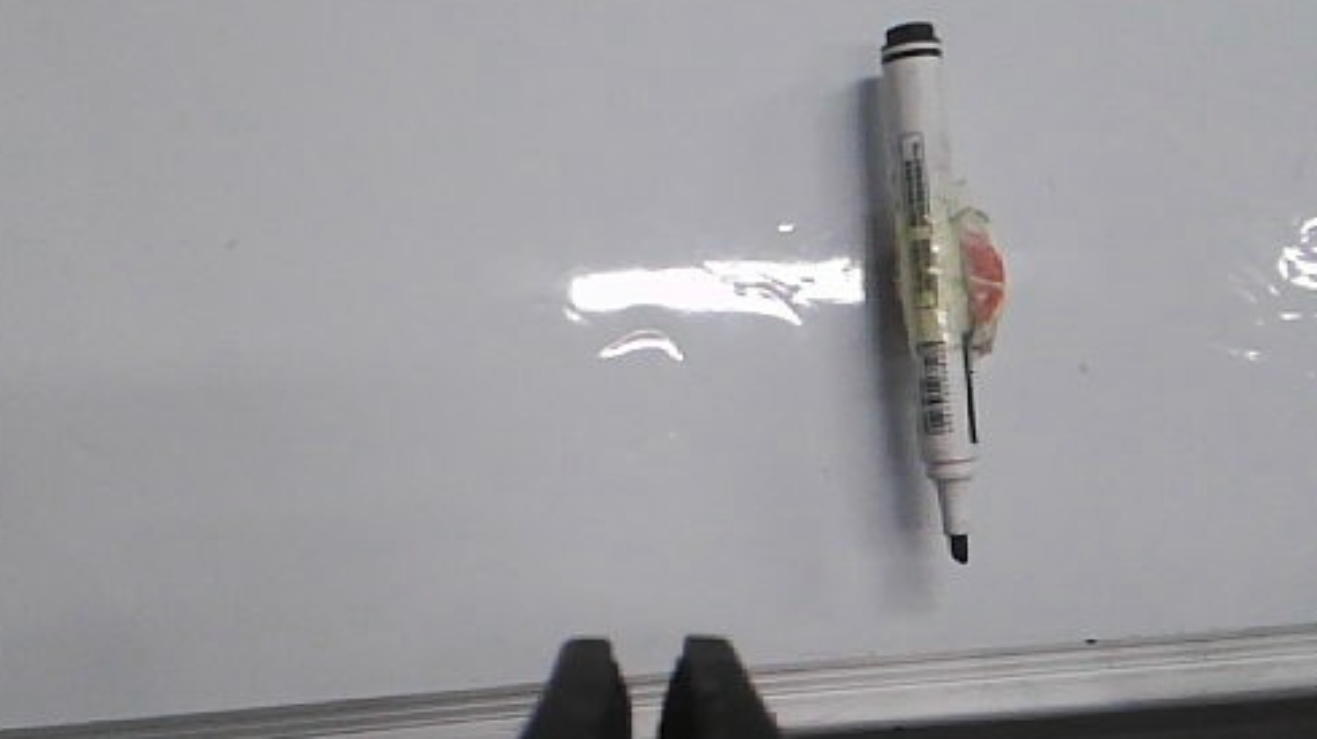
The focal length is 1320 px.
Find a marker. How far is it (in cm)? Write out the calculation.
Pixel: (912, 103)
Edges: (910, 25), (960, 563)
Span in the image = √((960 - 910)² + (563 - 25)²) = 540 px
Physical span ≈ 13.8 cm
Distance = focal length · physical span / span in the image = 1320 · 13.8 / 540 = 33.7 cm
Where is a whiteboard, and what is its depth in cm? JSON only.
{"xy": [340, 288], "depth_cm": 34.1}
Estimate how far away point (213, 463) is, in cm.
33.7
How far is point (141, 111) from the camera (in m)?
0.335
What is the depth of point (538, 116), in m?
0.347
